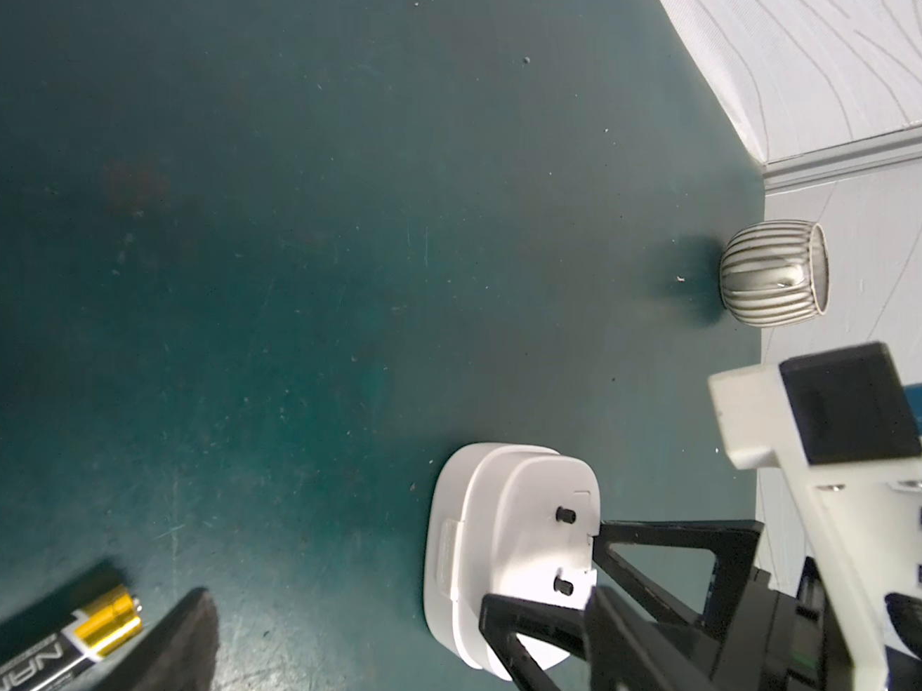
Measure the gap from the fingertips to the battery at x=8, y=682. [inches] -> 3.8 inches away.
